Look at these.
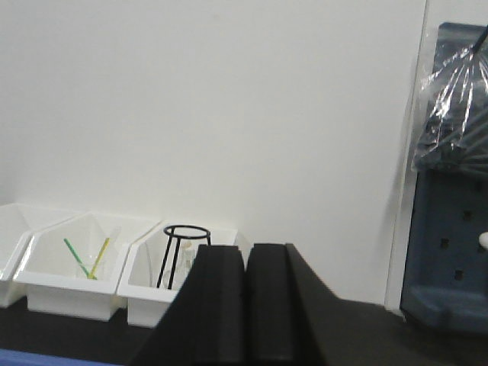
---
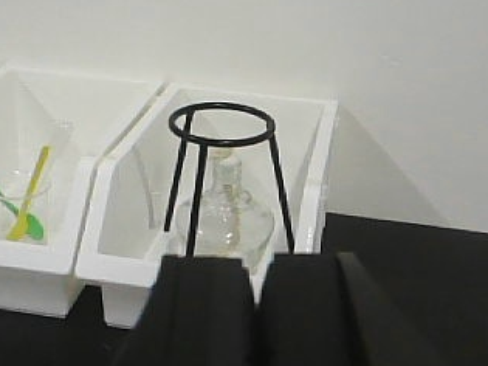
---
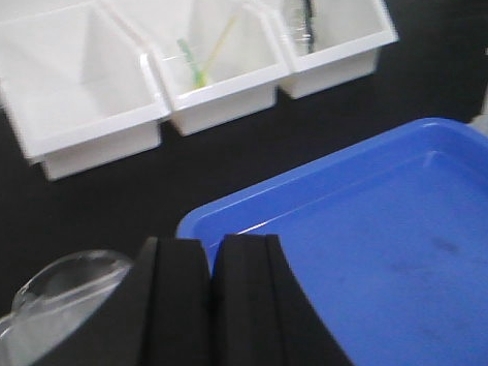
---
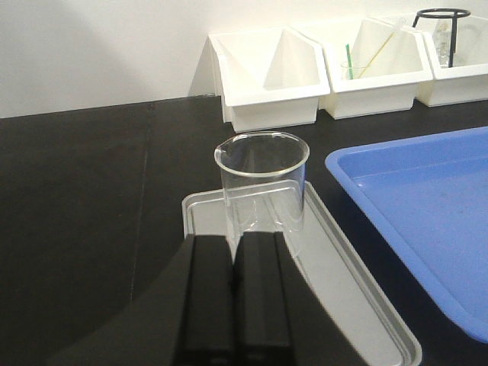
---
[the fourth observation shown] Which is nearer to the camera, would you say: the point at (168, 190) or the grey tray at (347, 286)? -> The grey tray at (347, 286).
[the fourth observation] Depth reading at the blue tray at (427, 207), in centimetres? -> 38.6 centimeters.
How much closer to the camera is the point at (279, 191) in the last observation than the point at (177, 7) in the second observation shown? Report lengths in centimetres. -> 38.2 centimeters.
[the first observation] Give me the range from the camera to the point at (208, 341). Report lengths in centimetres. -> 7.3 centimeters.
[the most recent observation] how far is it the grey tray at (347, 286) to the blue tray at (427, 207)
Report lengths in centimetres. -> 15.0 centimeters.
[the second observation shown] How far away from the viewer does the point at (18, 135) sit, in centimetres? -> 72.6 centimeters.
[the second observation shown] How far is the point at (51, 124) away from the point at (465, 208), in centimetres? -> 39.0 centimeters.
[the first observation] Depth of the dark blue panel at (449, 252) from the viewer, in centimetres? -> 73.0 centimeters.
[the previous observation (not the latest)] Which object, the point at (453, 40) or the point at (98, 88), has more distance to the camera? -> The point at (453, 40).
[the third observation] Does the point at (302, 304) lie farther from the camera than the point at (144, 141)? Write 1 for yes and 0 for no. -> 0
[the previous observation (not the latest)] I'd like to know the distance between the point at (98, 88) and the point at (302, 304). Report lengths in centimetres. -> 63.1 centimeters.
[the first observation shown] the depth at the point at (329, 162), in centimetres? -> 76.1 centimeters.
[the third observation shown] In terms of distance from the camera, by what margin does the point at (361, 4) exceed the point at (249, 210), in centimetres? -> 19.8 centimeters.
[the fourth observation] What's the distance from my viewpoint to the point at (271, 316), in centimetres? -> 7.6 centimeters.
